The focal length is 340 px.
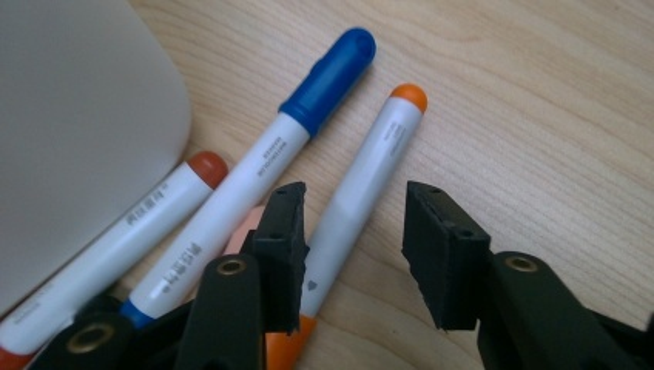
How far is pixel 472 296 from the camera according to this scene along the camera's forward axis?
2.88 inches

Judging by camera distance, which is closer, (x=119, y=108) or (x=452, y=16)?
(x=119, y=108)

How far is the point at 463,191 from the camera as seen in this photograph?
0.122 meters

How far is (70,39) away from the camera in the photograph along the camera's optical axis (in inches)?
2.65

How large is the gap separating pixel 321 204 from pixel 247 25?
0.087 metres

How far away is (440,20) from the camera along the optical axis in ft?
0.462

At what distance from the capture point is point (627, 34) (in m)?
0.133

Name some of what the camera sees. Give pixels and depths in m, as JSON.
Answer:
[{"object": "orange marker", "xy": [363, 185], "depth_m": 0.114}, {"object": "red-capped marker", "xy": [131, 224], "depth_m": 0.112}, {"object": "blue-capped marker", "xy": [270, 154], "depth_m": 0.117}]

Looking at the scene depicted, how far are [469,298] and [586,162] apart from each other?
87mm

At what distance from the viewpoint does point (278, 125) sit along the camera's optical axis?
11.8 cm

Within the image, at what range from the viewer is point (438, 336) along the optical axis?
11.1cm

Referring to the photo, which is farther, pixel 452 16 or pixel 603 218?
pixel 452 16

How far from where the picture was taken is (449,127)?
0.129 metres

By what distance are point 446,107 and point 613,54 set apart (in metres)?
0.070

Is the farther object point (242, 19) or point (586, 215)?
point (242, 19)

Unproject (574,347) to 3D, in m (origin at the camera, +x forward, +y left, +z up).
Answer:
(0.049, -0.037, -0.024)

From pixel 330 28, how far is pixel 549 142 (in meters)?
0.099

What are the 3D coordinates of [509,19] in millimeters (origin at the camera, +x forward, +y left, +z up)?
(139, -77, 70)
